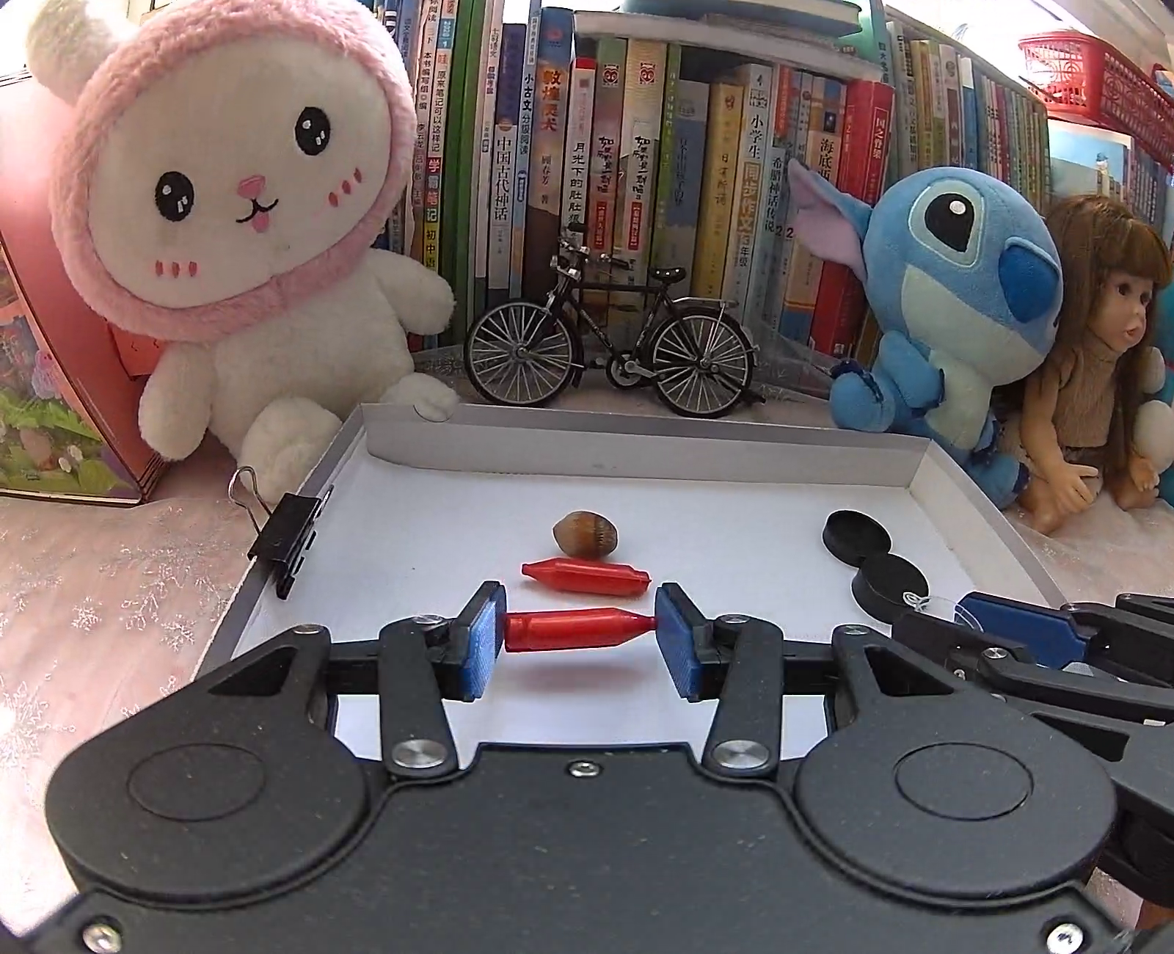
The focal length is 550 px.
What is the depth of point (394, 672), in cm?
7.9
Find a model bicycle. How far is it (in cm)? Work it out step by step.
Position in the image: (523, 349)
Edge pixels: (487, 311), (740, 326)
Size in the image = √((740 − 487)² + (326 − 311)²) = 253 px
True size ≈ 15.8 cm
Distance from the camera = focal length × true size ÷ size in the image = 550 × 15.8 ÷ 253 = 34.3 cm
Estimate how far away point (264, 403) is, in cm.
21.8
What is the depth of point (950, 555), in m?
0.223
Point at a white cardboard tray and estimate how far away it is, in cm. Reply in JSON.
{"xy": [719, 508], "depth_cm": 24.4}
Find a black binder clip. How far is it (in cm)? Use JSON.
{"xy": [287, 534], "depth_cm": 16.2}
